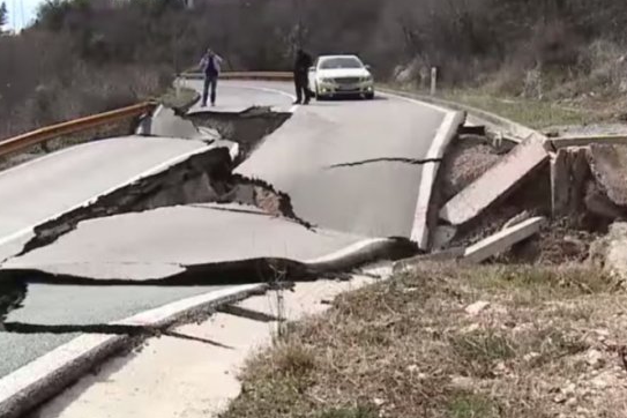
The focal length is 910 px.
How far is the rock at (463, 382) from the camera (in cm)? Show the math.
Edge pixels: (450, 381), (474, 385)
Actual size ≈ 14.7 cm
Apparent size = √((474 - 450)² + (385 - 381)²) = 24 px
Distance = focal length × actual size / apparent size = 910 × 14.7 / 24 = 557.4 cm
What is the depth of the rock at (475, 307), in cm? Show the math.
Edge pixels: (466, 312), (488, 301)
Actual size ≈ 20.2 cm
Apparent size = √((488 - 466)² + (312 - 301)²) = 25 px
Distance = focal length × actual size / apparent size = 910 × 20.2 / 25 = 735.3 cm
